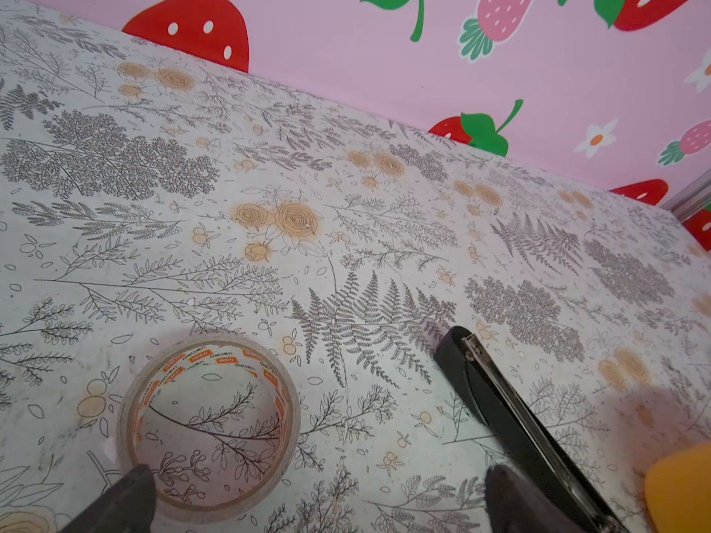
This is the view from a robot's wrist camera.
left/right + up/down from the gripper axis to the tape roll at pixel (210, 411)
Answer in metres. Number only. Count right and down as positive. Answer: [-0.065, 0.063]
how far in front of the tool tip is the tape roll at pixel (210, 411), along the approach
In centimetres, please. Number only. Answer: 8.9
